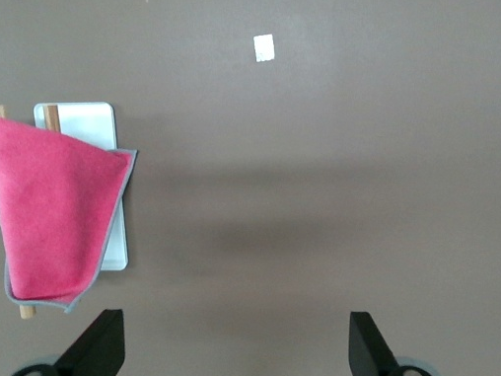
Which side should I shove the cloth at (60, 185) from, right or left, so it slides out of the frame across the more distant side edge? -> Left
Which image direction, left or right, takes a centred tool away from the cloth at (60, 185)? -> Right
